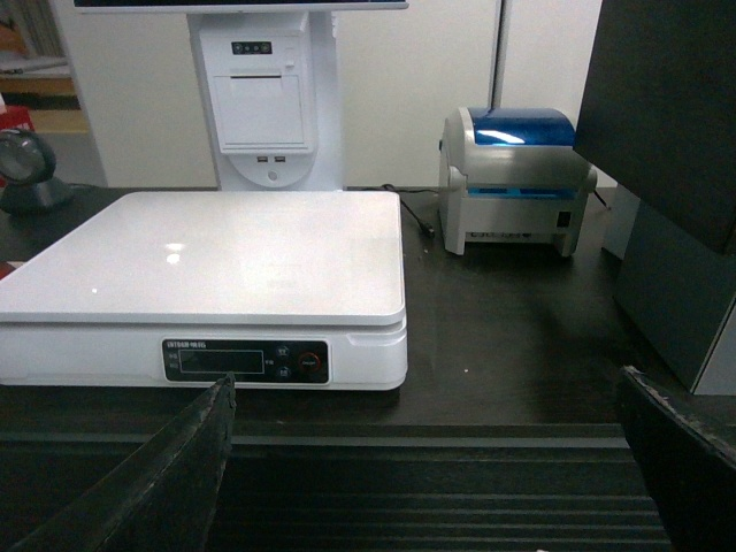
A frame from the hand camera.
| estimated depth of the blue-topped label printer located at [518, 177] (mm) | 569 |
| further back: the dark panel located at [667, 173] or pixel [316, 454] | pixel [316, 454] |
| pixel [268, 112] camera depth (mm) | 584 |
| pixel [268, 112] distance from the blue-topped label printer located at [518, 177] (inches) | 12.7 |
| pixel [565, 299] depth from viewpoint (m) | 0.536 |
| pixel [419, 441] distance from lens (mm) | 381 |
